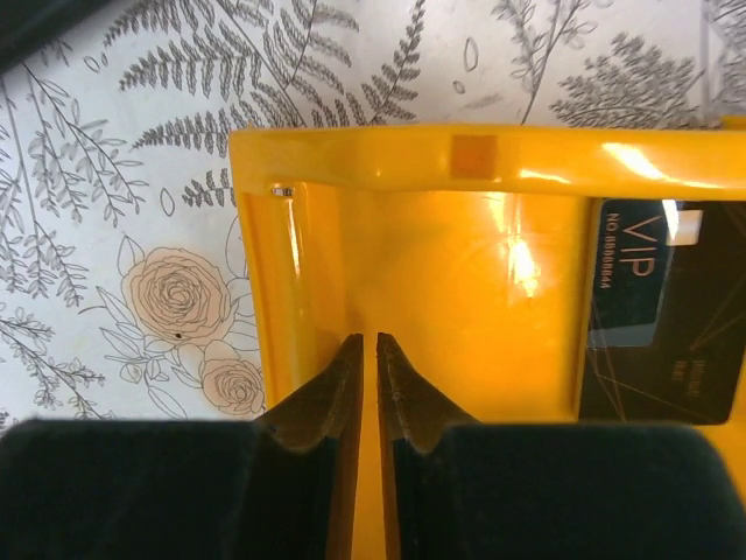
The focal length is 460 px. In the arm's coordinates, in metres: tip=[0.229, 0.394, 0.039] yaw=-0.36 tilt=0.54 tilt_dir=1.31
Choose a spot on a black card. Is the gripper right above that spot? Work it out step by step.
Black card: at (667, 326)
Spot straight below the gripper: (372, 324)
Offset right in the image: about 0.099 m
Offset up in the image: about 0.005 m
Image right, in the arm's axes = (cos(yaw), sin(yaw)) = (cos(-0.36), sin(-0.36)) = (0.936, -0.352)
Image up, in the arm's axes = (-sin(yaw), cos(yaw)) = (0.352, 0.936)
Move = offset right * image right + offset up * image up = 0.099 * (0.936, -0.352) + 0.005 * (0.352, 0.936) = (0.094, -0.030) m
Goal = tip + move = (0.229, 0.394) + (0.094, -0.030) = (0.323, 0.364) m
Length of the move = sqrt(0.094^2 + (-0.030)^2) = 0.099 m
Lined up (within 0.02 m)? 0.099 >= 0.02, so no
